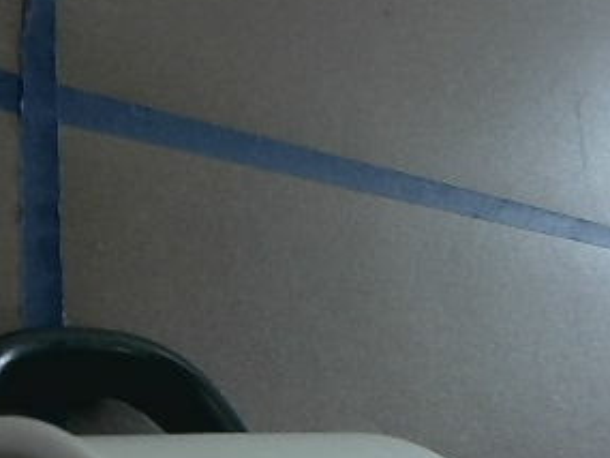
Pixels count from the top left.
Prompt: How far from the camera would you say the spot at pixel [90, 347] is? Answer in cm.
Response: 20.9 cm.

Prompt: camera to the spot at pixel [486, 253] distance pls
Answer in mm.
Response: 337 mm.

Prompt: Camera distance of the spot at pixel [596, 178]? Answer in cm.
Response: 41.1 cm.

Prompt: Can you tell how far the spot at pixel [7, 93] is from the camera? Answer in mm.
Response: 222 mm.

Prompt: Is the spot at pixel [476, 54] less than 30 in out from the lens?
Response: Yep.

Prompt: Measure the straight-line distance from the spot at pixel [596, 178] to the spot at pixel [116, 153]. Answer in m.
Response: 0.240 m.

